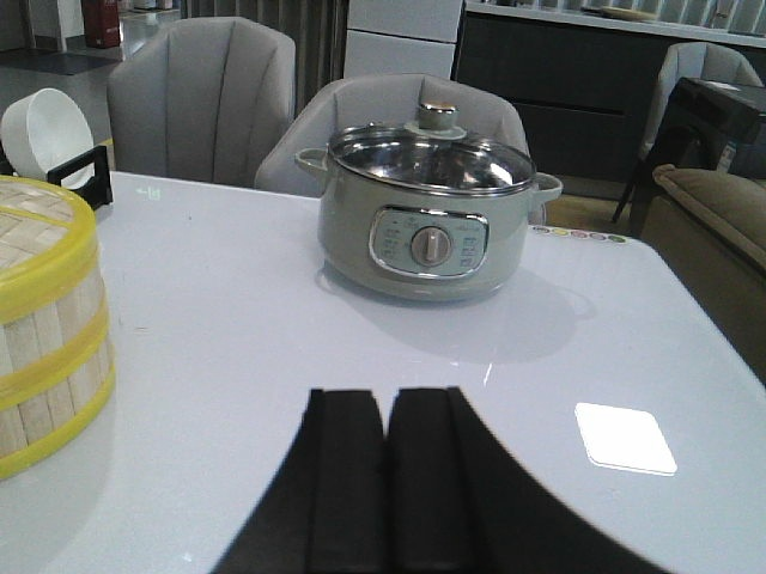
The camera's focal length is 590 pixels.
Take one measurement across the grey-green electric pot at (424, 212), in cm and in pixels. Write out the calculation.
Physical size ≈ 18.5 cm
Opposite edges: (416, 299), (433, 130)
Size in the image = √((433 − 416)² + (299 − 130)²) = 170 px
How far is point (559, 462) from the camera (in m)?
0.460
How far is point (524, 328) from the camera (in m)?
0.633
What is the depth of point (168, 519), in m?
0.380
